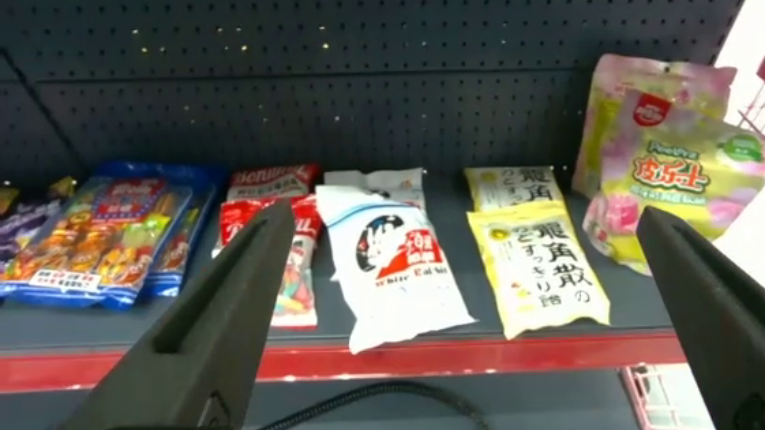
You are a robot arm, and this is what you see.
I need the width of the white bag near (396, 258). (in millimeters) ~117 millimeters
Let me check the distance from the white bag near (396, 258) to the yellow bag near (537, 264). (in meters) ~0.161 meters
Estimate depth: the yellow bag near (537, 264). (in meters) ~0.507 meters
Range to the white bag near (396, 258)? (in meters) ~0.478 meters
